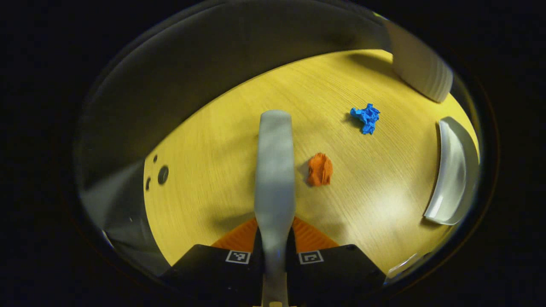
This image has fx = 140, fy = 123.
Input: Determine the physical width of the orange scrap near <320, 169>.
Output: 2.8 cm
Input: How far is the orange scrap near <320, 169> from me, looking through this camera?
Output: 14.6 cm
